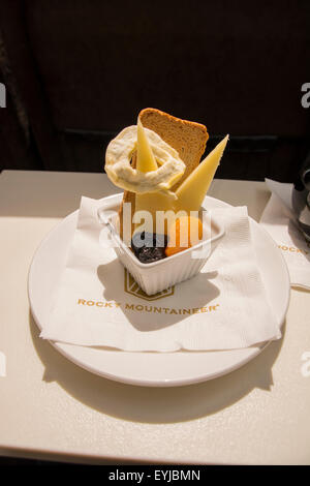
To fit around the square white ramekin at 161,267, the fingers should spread 6.1 cm.
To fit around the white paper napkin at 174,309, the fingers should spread 13.4 cm.
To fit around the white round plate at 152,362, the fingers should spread 14.2 cm.
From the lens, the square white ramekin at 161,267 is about 23.8 cm away.
